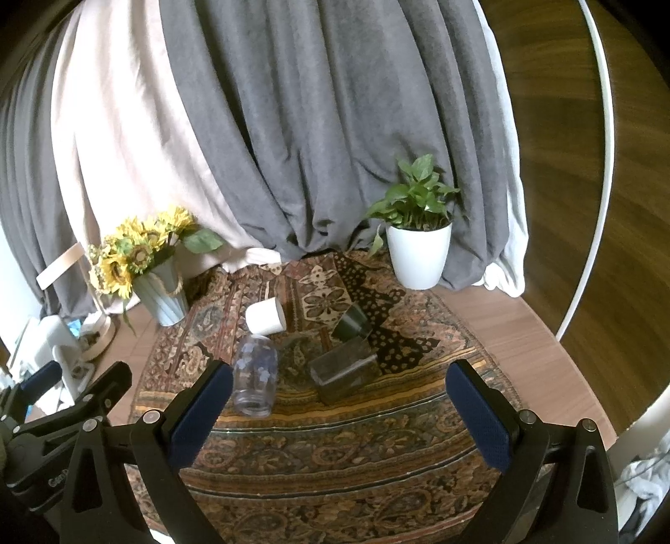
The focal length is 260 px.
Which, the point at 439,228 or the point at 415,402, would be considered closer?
the point at 415,402

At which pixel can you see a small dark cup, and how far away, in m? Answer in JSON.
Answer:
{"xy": [352, 323], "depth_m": 0.423}

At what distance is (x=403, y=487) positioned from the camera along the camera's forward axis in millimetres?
233

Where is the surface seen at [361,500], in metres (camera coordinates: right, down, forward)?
(0.028, 0.252, 0.227)

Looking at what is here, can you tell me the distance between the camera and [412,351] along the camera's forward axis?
0.42 meters

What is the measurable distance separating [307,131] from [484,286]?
1.680 ft

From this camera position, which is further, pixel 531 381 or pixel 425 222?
pixel 425 222

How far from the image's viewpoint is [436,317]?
47.4 centimetres

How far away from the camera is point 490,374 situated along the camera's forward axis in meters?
0.34

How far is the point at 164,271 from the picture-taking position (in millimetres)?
482

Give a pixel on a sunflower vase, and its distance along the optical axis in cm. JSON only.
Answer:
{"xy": [163, 293], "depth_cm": 49.5}

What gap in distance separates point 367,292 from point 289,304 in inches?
6.96

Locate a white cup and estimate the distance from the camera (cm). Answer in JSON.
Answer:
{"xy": [266, 315], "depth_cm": 45.9}

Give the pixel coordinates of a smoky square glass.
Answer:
(344, 370)

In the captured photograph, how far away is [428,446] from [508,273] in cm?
43.4

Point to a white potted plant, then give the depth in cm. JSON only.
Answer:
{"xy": [419, 255], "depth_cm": 49.1}

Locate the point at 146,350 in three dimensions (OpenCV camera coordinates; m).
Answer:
(-0.459, 0.150, 0.479)

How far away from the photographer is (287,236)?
610mm

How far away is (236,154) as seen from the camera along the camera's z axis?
0.45 meters

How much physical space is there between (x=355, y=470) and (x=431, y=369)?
198 millimetres

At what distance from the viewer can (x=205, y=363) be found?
439 millimetres

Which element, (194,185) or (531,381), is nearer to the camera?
(531,381)
